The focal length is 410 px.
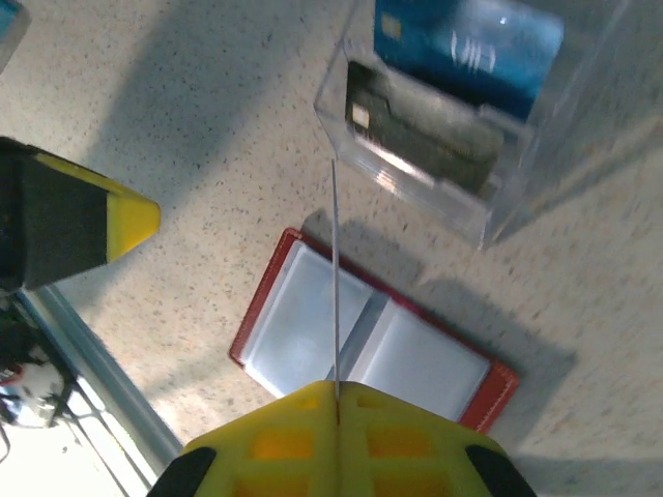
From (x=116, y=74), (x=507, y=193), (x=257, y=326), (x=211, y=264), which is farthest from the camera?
(x=116, y=74)

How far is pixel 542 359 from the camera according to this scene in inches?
7.64

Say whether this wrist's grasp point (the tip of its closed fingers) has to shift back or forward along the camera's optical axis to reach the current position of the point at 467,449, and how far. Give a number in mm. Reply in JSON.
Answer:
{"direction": "back", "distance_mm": 32}

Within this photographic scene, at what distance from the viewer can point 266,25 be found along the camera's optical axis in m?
0.276

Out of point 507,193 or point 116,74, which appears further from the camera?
point 116,74

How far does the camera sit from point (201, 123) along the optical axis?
1.002 ft

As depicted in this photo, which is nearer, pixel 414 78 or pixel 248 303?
pixel 414 78

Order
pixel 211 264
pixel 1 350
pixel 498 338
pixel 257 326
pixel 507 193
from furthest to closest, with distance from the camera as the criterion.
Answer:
pixel 1 350, pixel 211 264, pixel 257 326, pixel 498 338, pixel 507 193

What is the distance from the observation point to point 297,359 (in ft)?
0.819

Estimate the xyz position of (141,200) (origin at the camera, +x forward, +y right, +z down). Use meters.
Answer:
(0.209, -0.099, -0.027)

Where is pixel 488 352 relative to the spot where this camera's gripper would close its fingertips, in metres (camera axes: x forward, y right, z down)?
(0.113, 0.078, 0.016)

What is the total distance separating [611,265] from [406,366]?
108 millimetres

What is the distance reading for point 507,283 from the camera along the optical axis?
202mm

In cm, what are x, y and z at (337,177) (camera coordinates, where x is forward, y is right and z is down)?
(24.9, 0.3, -4.6)

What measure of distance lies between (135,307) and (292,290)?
6.75 inches

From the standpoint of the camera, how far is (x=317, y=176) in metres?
0.256

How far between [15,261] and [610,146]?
27.0 centimetres

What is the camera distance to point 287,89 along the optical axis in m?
0.268

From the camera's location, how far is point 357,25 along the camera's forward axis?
0.242 meters

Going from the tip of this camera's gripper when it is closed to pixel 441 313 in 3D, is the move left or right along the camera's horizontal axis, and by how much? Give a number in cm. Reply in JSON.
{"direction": "right", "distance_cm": 5.7}

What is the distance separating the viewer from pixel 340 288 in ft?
0.772

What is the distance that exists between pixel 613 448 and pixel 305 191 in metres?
0.208

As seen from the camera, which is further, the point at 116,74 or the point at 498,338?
the point at 116,74

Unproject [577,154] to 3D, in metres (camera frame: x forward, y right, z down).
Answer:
(0.187, 0.114, -0.046)

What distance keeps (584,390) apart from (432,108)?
147 mm

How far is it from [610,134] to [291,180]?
17.4cm

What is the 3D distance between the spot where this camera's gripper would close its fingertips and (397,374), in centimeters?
13.4
